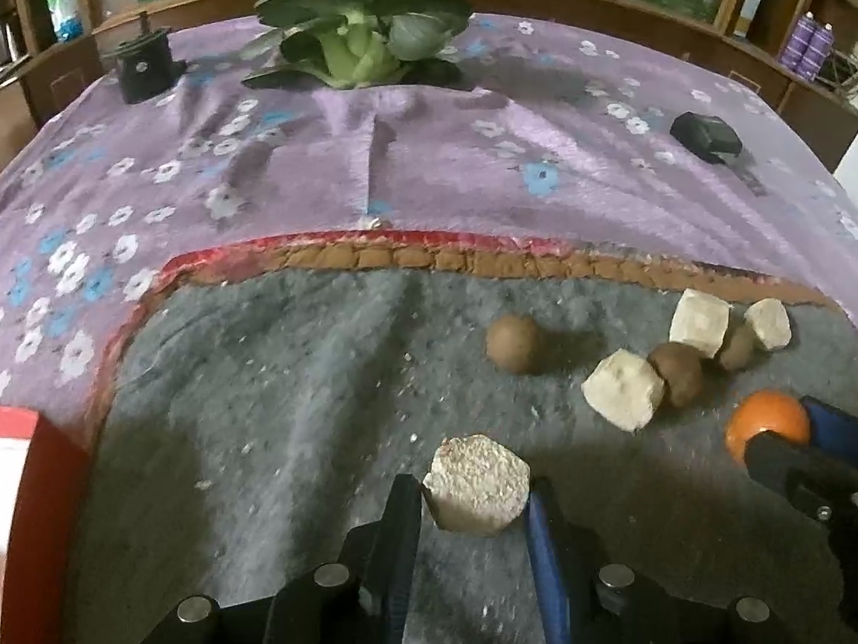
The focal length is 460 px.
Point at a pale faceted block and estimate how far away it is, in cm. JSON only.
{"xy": [476, 494], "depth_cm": 11.3}
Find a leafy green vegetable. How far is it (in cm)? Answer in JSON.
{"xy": [357, 31], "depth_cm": 24.1}
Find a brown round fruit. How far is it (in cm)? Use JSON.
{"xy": [514, 343], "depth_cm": 15.2}
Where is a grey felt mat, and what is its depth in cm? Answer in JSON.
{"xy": [298, 418], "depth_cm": 14.5}
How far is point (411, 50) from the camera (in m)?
0.241
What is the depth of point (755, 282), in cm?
20.8
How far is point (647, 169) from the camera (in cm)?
27.3
